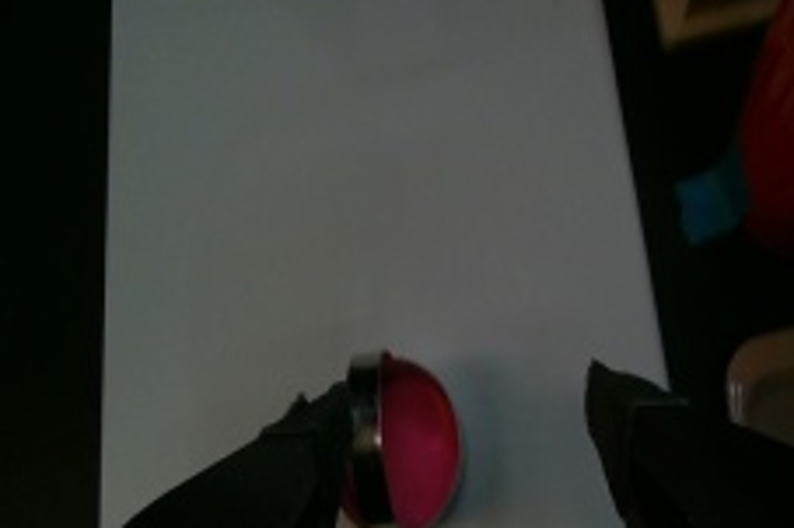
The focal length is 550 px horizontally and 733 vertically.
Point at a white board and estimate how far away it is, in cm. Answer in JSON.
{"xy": [348, 141], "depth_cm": 28.5}
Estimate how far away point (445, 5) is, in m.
0.291
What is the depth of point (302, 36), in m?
0.302
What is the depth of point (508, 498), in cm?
23.8
